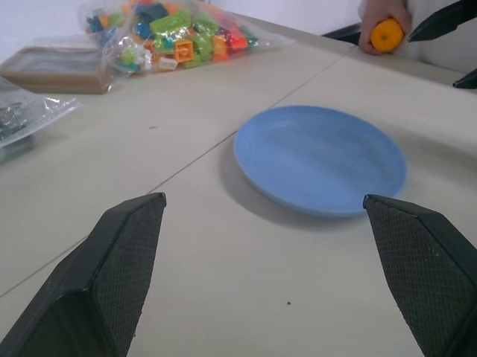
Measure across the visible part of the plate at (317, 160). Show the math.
Real size: about 18.2 cm
Endpoints: (234, 147), (405, 175)
Size in the image = sqrt((405 - 234)^2 + (175 - 147)^2) = 173 px
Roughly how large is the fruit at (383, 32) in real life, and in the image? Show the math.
Real size: about 6.0 cm
Endpoints: (376, 25), (397, 45)
Size in the image = sqrt((397 - 376)^2 + (45 - 25)^2) = 29 px
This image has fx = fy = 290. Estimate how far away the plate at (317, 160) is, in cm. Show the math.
Distance from the camera = focal length * real size / size in the image = 290 * 18.2 / 173 = 30.5 cm
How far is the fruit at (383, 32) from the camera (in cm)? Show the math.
Distance from the camera = focal length * real size / size in the image = 290 * 6.0 / 29 = 60.0 cm
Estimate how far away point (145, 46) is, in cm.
47.1
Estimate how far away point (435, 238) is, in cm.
6.8
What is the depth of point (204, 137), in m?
0.370
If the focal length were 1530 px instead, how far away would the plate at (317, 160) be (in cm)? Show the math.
Distance from the camera = focal length * real size / size in the image = 1530 * 18.2 / 173 = 161.0 cm
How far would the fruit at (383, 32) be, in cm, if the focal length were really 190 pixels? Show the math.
Distance from the camera = focal length * real size / size in the image = 190 * 6.0 / 29 = 39.3 cm
